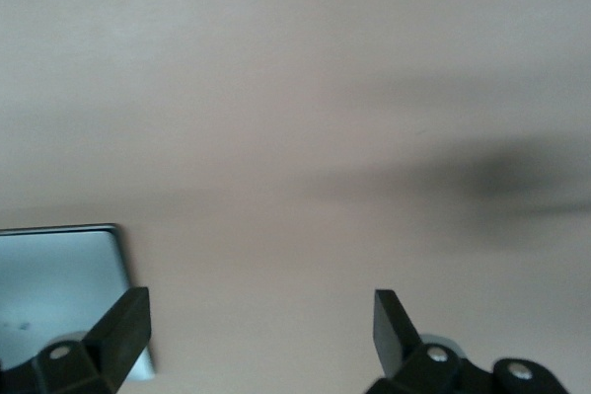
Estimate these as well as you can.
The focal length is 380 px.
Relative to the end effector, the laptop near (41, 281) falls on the left.
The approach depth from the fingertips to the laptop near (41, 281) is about 26.5 centimetres.
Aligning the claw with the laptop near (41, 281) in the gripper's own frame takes 27.4 centimetres left and 11.4 centimetres down.
